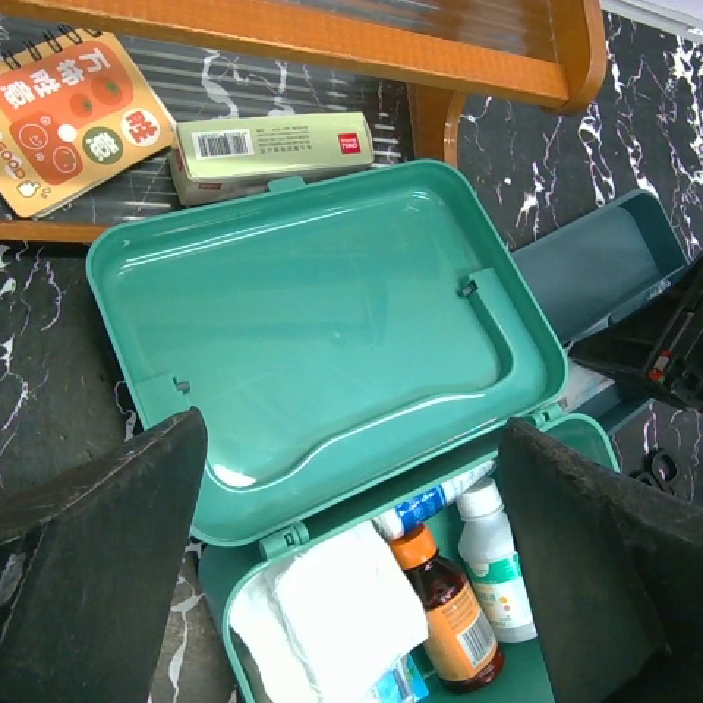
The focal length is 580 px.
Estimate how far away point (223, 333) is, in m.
0.283
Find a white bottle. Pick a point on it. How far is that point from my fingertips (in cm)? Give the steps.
Where the fingertips would meet: pixel (348, 428), depth: about 14.9 cm
White bottle: pixel (498, 563), depth: about 35.9 cm
Ahead = object depth - fingertip depth = 35.9 - 14.9 = 21.0 cm
Right of the fingertips: about 9.2 cm
Down from the fingertips: about 11.2 cm
Straight-line distance = sqrt(ahead^2 + right^2 + down^2) = sqrt(21.0^2 + 9.2^2 + 11.2^2) = 25.5 cm
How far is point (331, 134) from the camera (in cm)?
33.9
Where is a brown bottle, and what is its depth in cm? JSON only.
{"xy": [447, 607], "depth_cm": 34.1}
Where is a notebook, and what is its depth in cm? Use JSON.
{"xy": [51, 103], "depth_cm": 32.3}
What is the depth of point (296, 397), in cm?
28.2
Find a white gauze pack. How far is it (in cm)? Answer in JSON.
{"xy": [339, 617], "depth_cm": 29.4}
